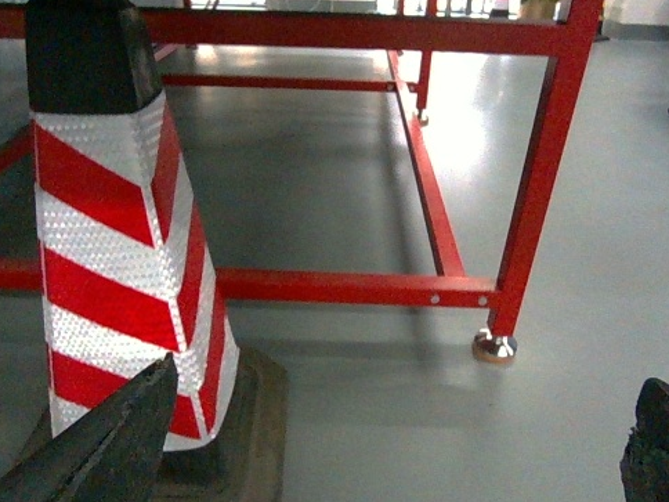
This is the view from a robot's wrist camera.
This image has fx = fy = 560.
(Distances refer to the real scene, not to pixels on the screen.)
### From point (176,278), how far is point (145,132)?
About 15.5 cm

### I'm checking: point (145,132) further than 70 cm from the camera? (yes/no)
No

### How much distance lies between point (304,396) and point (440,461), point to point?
About 23.1 cm

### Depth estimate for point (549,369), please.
About 95.2 cm

